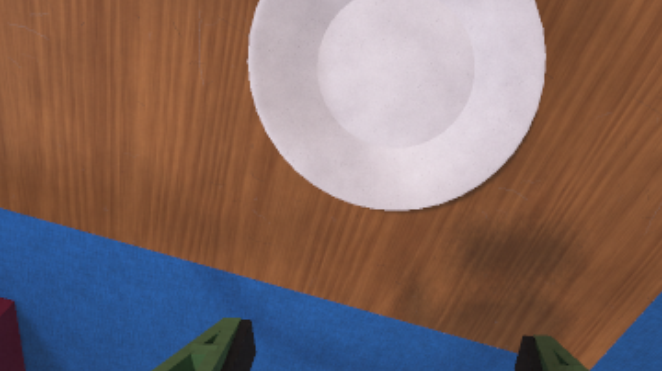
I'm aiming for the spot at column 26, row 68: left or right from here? left
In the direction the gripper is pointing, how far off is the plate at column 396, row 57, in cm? 21.2 cm
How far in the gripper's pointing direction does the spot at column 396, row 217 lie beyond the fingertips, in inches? 8.7 in
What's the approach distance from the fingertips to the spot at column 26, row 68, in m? 0.219 m
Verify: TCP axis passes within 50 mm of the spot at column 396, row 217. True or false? false
